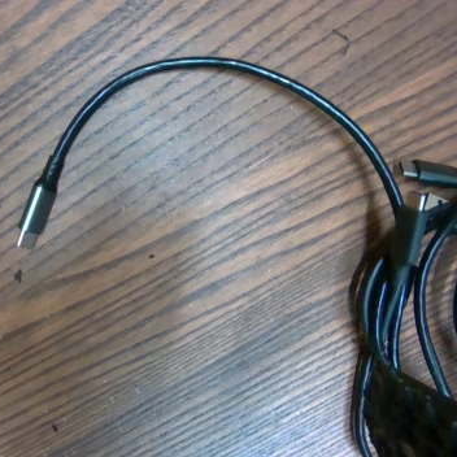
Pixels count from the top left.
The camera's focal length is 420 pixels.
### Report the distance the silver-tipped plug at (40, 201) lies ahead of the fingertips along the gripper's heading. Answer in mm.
111 mm

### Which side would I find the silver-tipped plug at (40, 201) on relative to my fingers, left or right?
Left

